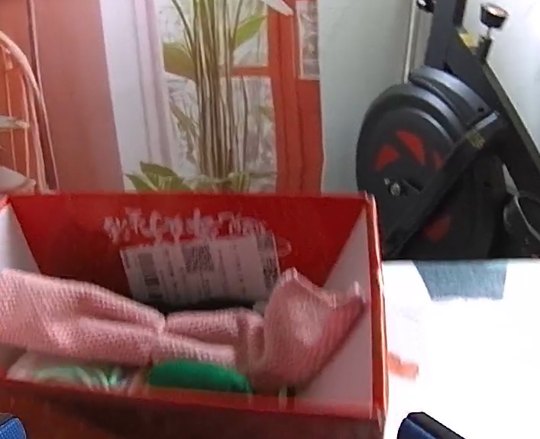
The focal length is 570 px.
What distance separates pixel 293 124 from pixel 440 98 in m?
0.317

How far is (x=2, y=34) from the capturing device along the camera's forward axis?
0.774m

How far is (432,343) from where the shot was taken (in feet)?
1.518

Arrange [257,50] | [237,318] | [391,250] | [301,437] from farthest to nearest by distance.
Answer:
1. [391,250]
2. [257,50]
3. [237,318]
4. [301,437]

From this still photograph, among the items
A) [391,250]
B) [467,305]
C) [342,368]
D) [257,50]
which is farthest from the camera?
[391,250]

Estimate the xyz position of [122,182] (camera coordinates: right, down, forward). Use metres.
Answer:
(-0.251, -0.065, 0.956)

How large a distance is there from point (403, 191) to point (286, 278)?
3.125 feet

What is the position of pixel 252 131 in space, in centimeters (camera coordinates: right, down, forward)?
(-3.0, -15.8, 102.0)

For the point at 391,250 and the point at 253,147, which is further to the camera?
the point at 391,250

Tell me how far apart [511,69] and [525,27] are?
0.112m

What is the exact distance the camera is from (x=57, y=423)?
9.69 inches

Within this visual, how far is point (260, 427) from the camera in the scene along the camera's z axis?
22.8 cm

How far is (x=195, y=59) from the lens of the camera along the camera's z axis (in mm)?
927

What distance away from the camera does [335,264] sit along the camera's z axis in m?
0.440

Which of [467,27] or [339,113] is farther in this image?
[339,113]

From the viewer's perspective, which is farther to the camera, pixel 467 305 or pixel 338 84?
pixel 338 84

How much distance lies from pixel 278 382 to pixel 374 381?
128 millimetres

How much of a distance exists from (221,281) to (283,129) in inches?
24.80

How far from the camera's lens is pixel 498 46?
1.278 meters

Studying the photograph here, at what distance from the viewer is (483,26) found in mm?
1039

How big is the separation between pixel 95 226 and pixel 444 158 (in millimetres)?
852

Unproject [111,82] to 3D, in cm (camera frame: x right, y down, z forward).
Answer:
(-25.0, -22.5, 88.4)

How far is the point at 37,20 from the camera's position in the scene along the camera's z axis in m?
0.791
